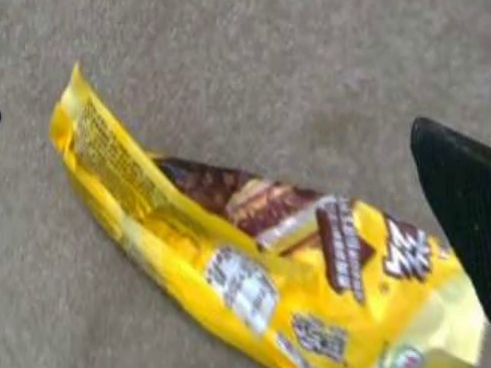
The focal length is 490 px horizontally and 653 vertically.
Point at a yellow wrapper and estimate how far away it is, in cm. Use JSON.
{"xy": [333, 292], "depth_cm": 22.7}
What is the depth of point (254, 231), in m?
0.239
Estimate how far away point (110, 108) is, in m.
0.267
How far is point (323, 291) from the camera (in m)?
0.227
